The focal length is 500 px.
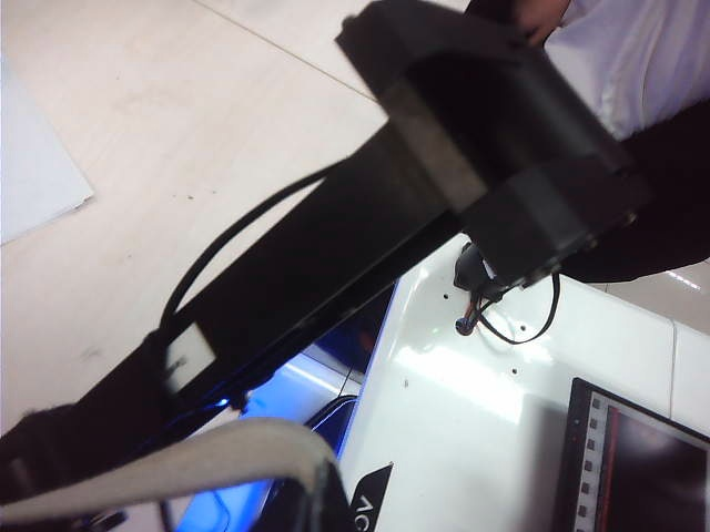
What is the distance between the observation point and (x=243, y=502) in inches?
16.57

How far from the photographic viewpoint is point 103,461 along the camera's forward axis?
21.2cm

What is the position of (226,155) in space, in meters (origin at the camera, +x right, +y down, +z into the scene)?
(-0.149, -0.121, 0.547)

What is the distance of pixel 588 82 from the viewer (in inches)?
35.51

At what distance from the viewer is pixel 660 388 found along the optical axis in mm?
574

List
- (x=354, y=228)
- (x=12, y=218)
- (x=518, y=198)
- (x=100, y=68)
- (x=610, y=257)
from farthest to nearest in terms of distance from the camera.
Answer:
(x=610, y=257) → (x=100, y=68) → (x=12, y=218) → (x=354, y=228) → (x=518, y=198)

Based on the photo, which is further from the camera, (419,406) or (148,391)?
(419,406)

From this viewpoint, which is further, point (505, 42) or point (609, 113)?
point (609, 113)

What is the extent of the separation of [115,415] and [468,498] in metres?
0.370

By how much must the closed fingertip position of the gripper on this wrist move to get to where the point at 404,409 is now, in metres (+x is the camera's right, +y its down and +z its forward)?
(0.048, 0.102, 0.401)

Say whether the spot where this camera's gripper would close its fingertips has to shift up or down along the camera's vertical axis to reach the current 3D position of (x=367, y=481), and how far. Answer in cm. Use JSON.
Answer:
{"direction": "down", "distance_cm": 15.8}

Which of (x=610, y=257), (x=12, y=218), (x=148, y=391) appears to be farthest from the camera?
(x=610, y=257)

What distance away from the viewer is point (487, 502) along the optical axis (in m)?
0.480

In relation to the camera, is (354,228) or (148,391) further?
(148,391)

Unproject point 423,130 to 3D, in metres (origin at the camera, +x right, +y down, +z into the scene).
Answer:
(0.018, -0.042, 0.154)

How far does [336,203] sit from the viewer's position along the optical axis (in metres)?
0.170

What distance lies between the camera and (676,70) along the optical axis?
2.692ft

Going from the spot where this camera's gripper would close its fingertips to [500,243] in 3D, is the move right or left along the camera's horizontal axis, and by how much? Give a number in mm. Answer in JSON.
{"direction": "right", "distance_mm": 49}

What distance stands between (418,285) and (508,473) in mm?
207

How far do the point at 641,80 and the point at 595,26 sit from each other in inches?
5.02

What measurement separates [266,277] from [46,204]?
402 mm

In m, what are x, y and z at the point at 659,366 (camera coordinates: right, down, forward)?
(0.341, 0.115, 0.585)

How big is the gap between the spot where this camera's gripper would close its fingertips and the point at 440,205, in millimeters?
90

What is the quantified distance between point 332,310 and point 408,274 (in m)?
0.374

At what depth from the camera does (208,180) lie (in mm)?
530

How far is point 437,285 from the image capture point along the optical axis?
1.818 ft

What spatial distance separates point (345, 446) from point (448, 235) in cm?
35.6
